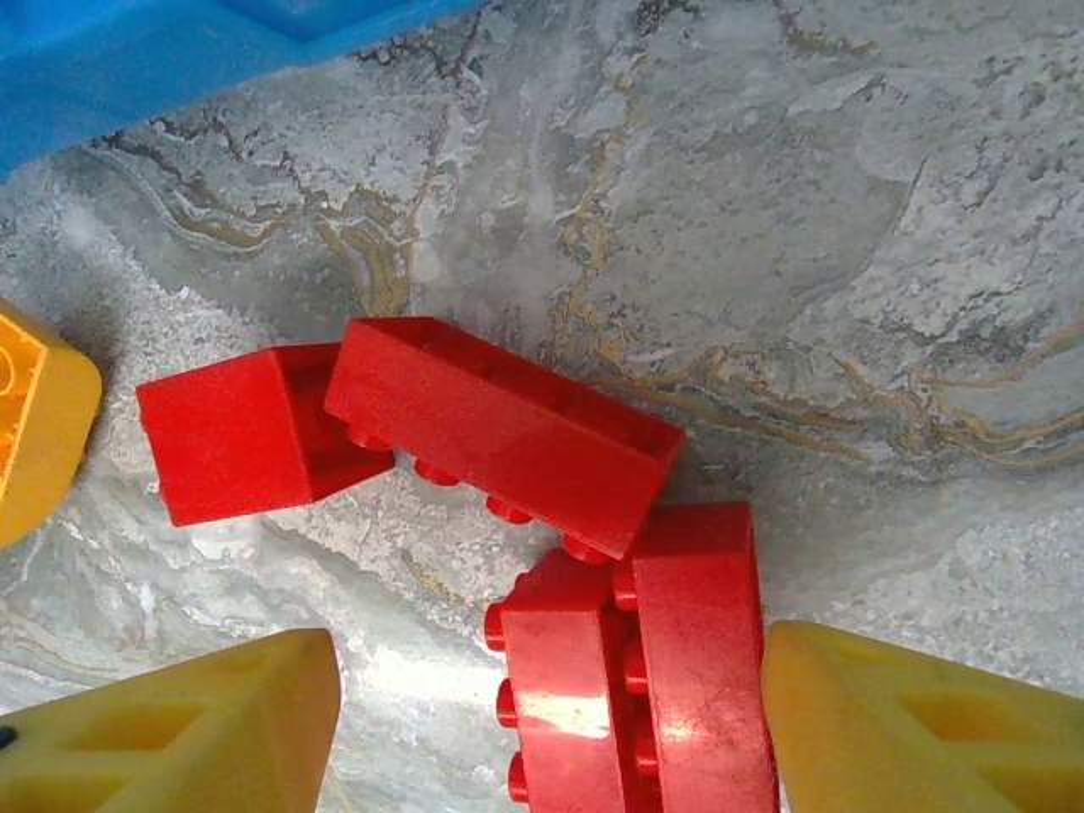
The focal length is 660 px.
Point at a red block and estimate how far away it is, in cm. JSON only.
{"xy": [254, 432], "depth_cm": 13.2}
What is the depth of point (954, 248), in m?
0.118
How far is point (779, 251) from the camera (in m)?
0.127
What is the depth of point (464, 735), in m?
0.163
